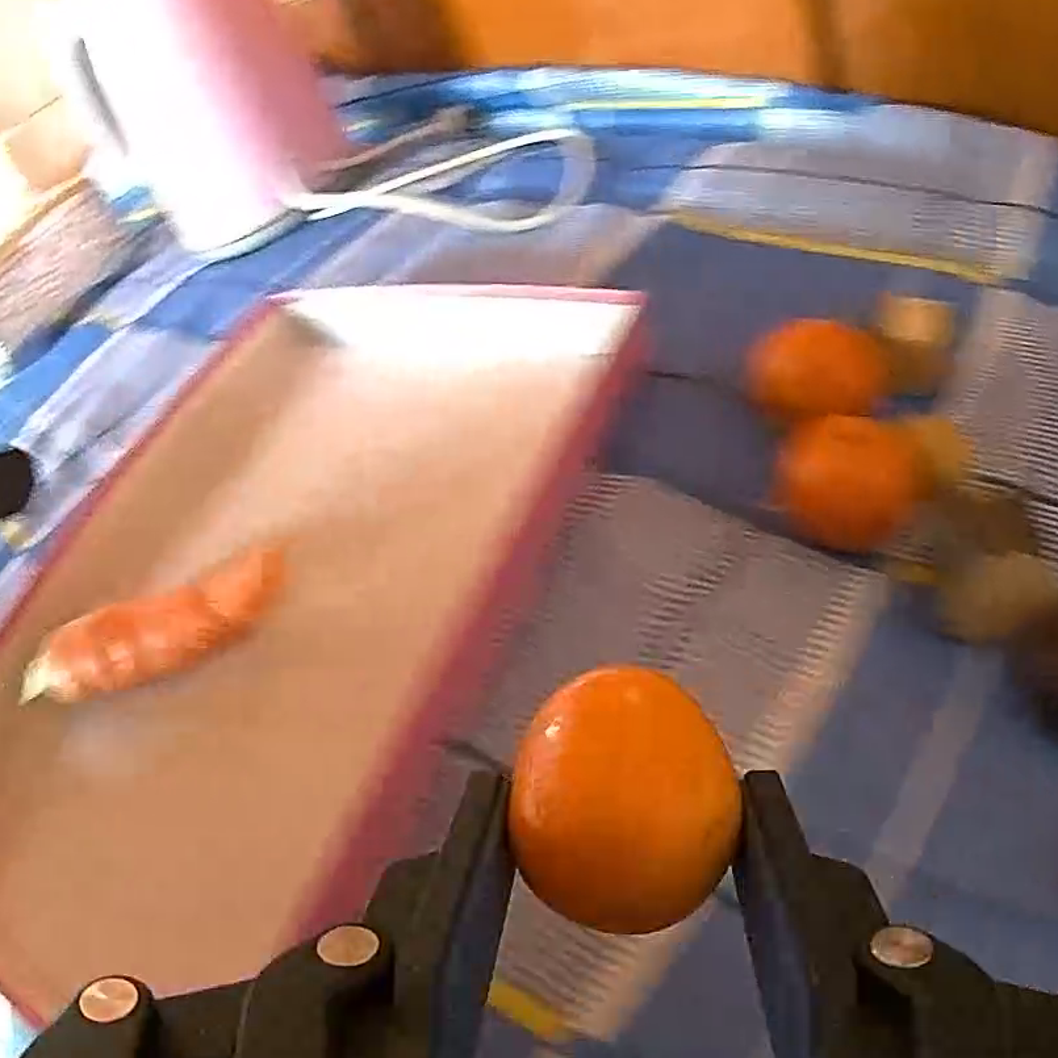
Input: If someone said the carrot is to the right of the orange seen at <621, 795> in this photo, would they be wrong?
Options: no | yes
Output: yes
Input: When the wrist drifts left in the image from above the carrot, is it going toward or away from the orange seen at <621, 795>?
Options: toward | away from
Output: away from
Input: Suppose a depth sensor's output is colored so far things are bright and near things are dark. Which of the carrot or the orange seen at <621, 795> shows up brighter?
Options: the orange | the carrot
Output: the carrot
Input: In a re-render with exponential distance fog, which would show weaker contrast, the orange seen at <621, 795> or the carrot?
Options: the orange | the carrot
Output: the carrot
